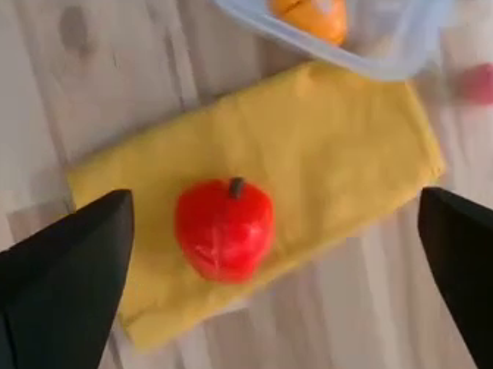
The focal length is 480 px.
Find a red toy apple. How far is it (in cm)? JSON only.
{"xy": [223, 207], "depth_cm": 26.7}
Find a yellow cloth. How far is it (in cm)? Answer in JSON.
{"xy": [322, 133], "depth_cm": 31.4}
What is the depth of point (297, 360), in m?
0.331
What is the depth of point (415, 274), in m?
0.342
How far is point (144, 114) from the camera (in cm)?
30.3
